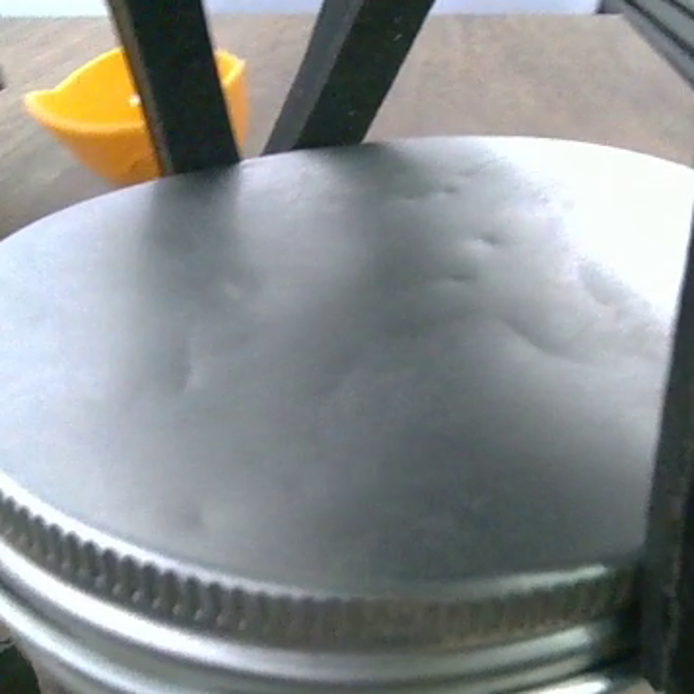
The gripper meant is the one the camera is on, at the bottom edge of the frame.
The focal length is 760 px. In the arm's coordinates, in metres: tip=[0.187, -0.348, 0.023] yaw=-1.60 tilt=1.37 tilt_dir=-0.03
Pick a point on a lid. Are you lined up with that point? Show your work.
Lid: at (298, 422)
Where the gripper would land if lowered straight down: (395, 678)
Error right in the picture ≈ -0.007 m
Error up in the picture ≈ -0.014 m, after correcting for the viewing angle (in raw pixels, the point is above the landing spot)
Picture right, in the arm's axes = (cos(yaw), sin(yaw)) = (cos(-1.60), sin(-1.60)) = (-0.029, -1.000)
Picture up, in the arm's axes = (-sin(yaw), cos(yaw)) = (1.000, -0.029)
Move = error right × picture right + error up × picture up = -0.007 × (-0.029, -1.000) + (-0.014) × (1.000, -0.029) = (-0.014, 0.007) m
Goal = tip + move = (0.187, -0.348) + (-0.014, 0.007) = (0.173, -0.341) m
Distance to move = √((-0.014)² + 0.007²) = 0.016 m
Lined up (within 0.02 m)? 0.016 < 0.02, so yes
